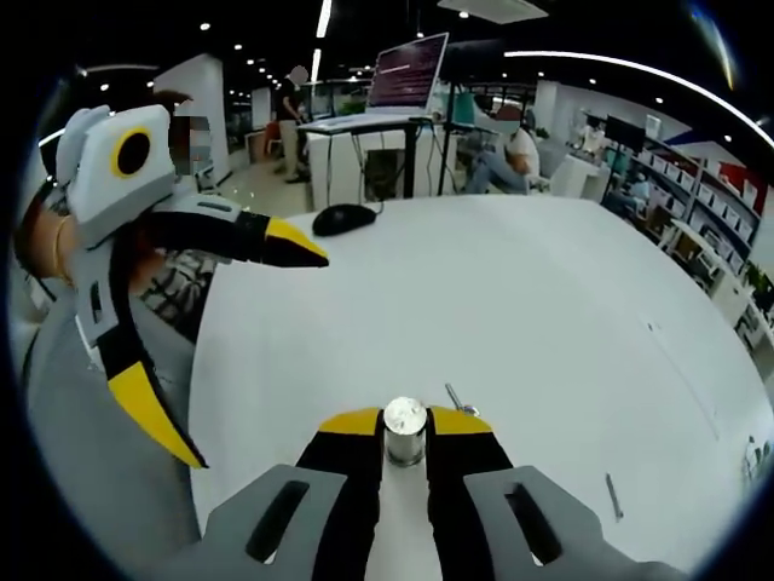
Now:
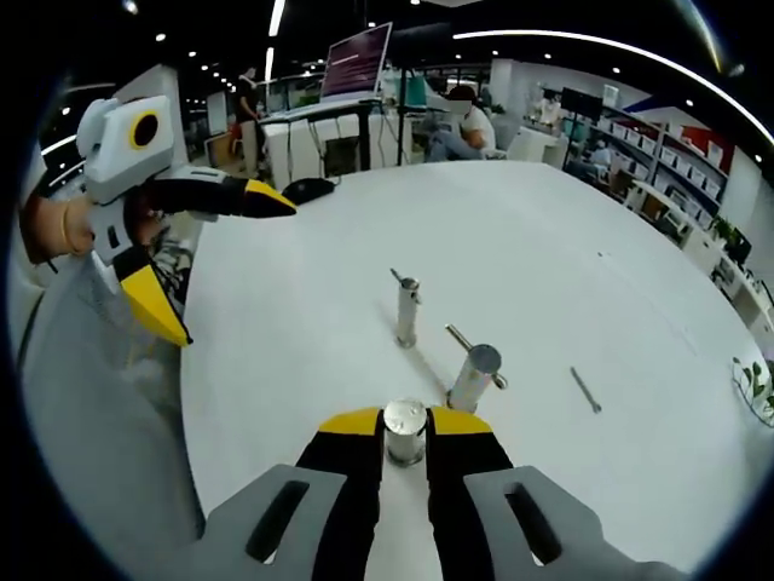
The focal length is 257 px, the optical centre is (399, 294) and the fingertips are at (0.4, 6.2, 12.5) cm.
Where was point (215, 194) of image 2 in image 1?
[229, 234]
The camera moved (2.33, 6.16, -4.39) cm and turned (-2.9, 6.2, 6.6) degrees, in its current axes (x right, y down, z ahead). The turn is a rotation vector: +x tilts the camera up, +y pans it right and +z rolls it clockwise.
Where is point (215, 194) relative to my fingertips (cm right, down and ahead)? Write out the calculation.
Same point in image 1: (229, 234)
Lens distortion: too large to triangulate
Estimated depth: about 16.8 cm
Right of the camera: about -16.0 cm
Down from the camera: about -8.7 cm
From the fingertips = (right, down, depth) - fingertips = (-16.0, -8.7, 16.8) - (0.4, 6.2, 12.5) = (-16.4, -14.9, 4.3) cm
Would the fingertips close on that exact spot? no
